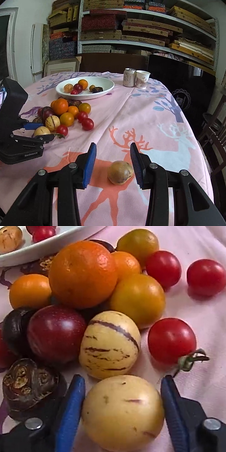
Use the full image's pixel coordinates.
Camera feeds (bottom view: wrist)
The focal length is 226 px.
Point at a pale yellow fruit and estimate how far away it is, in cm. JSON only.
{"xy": [123, 413], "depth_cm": 9.5}
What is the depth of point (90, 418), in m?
0.099
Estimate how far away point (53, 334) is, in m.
0.126
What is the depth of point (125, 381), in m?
0.107
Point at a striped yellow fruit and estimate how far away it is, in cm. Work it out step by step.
Location: (109, 345)
Opposite edges: (81, 341), (139, 350)
Size in pixels = √((139 − 81)² + (350 − 341)²) = 59 px
Actual size ≈ 3.2 cm
Distance from the camera = focal length × actual size / size in pixels = 226 × 3.2 / 59 = 12.3 cm
